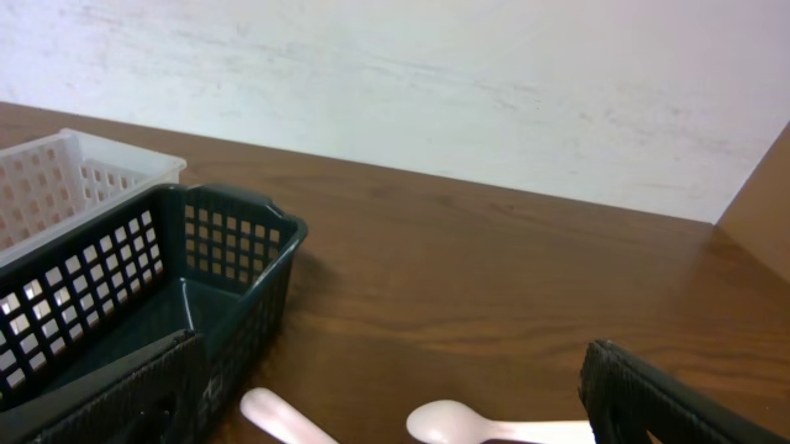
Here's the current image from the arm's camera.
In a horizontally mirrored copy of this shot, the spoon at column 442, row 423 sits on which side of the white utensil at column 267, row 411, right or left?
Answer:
left
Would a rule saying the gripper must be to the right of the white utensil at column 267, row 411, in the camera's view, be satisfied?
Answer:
yes
